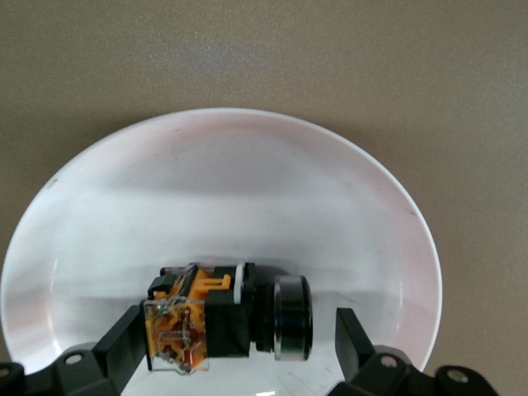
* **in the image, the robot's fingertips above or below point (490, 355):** Above.
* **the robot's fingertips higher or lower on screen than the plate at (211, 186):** Lower.
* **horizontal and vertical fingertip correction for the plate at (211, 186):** 0 inches to the left and 3 inches up.
